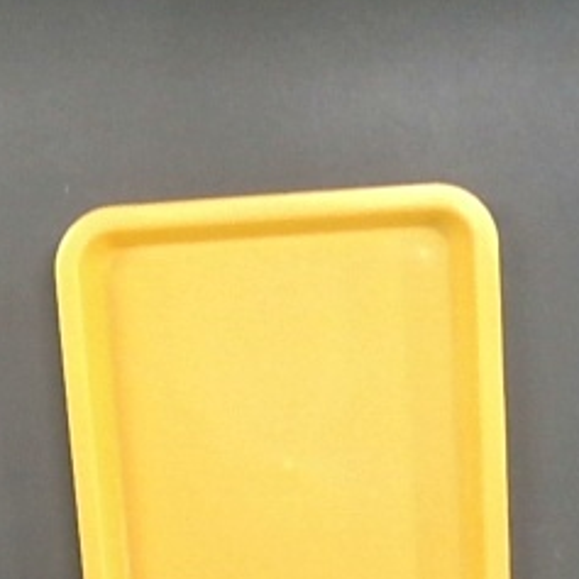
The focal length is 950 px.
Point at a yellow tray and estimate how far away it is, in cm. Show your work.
Location: (282, 453)
Edges: (74, 475), (506, 448)
Apparent size = √((506 - 74)² + (475 - 448)²) = 433 px
Physical size ≈ 26.8 cm
Distance from the camera = focal length × physical size / apparent size = 950 × 26.8 / 433 = 58.8 cm
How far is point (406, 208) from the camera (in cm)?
57.4
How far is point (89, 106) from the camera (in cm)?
59.0
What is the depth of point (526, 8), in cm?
57.2
